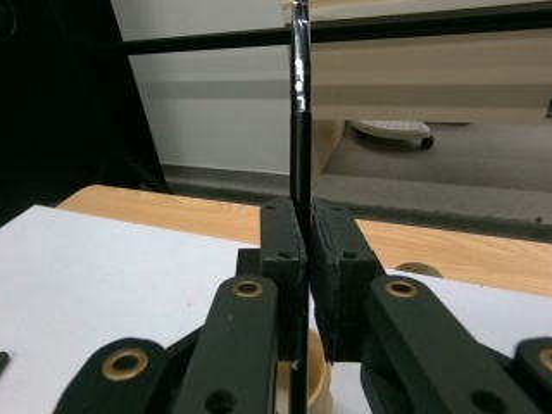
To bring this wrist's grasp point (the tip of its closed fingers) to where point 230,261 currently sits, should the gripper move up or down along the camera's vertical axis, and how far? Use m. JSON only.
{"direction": "down", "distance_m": 0.052}

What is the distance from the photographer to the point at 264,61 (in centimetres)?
138.1

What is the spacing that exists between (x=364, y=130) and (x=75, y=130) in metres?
1.321

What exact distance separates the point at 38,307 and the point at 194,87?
1.313 metres

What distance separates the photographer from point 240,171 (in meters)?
1.735

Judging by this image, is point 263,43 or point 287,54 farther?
point 287,54

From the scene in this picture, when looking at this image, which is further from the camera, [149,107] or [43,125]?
[149,107]

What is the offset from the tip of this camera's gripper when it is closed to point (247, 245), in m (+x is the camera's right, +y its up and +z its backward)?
(-0.038, -0.036, -0.301)

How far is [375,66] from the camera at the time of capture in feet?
4.206

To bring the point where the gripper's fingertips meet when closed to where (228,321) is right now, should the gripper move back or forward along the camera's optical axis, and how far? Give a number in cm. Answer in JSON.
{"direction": "back", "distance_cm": 5.1}

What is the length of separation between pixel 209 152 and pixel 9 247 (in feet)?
4.160

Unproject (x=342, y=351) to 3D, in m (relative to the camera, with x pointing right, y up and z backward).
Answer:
(0.014, -0.030, -0.078)

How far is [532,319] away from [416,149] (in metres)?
1.660

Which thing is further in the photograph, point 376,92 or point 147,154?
point 147,154

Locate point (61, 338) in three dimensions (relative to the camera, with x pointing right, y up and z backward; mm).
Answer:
(-200, -123, -343)

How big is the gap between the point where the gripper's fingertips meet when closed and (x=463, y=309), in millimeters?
260

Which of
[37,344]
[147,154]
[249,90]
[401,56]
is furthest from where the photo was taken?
[147,154]

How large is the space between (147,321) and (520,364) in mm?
341

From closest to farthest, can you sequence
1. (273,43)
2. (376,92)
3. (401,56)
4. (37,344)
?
1. (37,344)
2. (273,43)
3. (401,56)
4. (376,92)

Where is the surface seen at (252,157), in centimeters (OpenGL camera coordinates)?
(-10.2, 21.5, -164.2)

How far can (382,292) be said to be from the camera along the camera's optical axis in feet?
0.226

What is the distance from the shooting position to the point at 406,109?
1329 millimetres

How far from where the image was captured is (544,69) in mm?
1112

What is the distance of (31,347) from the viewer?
33.9 cm

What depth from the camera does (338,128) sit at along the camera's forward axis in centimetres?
195.5

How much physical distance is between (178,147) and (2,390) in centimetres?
153.3

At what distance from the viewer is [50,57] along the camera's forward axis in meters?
1.276
